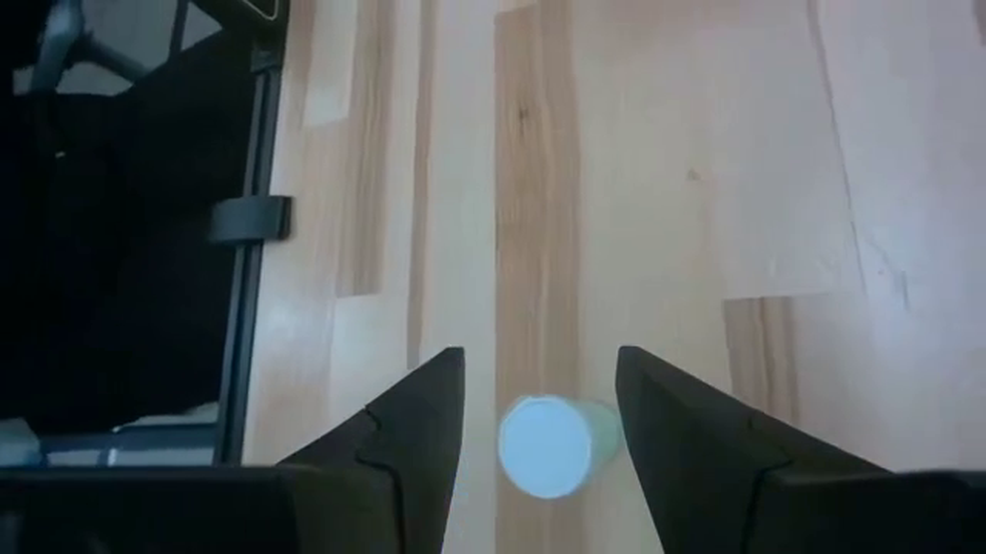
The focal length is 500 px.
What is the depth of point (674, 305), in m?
0.20
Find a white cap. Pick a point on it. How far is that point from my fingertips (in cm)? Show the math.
Where the fingertips would meet: pixel (543, 366), depth ≈ 10.9 cm
White cap: pixel (549, 447), depth ≈ 14.8 cm
Forward = object depth - fingertip depth = 14.8 - 10.9 = 3.9 cm
Right of the fingertips ≈ 0.6 cm
Down from the fingertips ≈ 3.1 cm
Straight-line distance = sqrt(forward^2 + right^2 + down^2) = sqrt(3.9^2 + 0.6^2 + 3.1^2) = 5.0 cm
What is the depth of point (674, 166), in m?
0.21
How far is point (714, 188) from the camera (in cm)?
20.1
